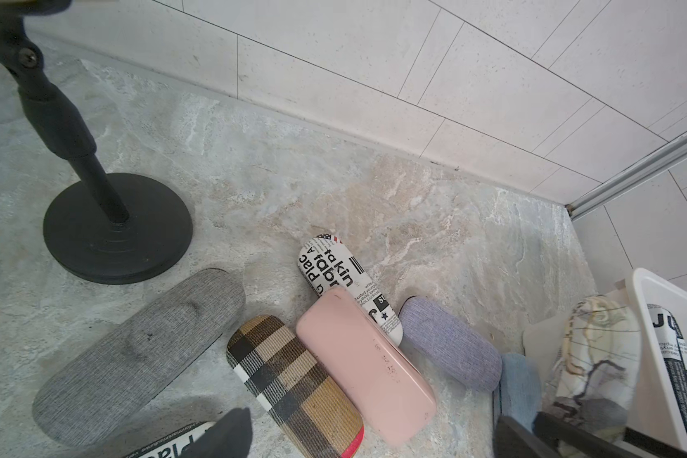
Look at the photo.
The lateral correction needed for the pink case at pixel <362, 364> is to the left.
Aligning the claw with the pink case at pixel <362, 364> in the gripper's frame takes 1.2 centimetres to the left and 12.8 centimetres down.
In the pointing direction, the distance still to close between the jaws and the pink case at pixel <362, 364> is 14.3 centimetres.
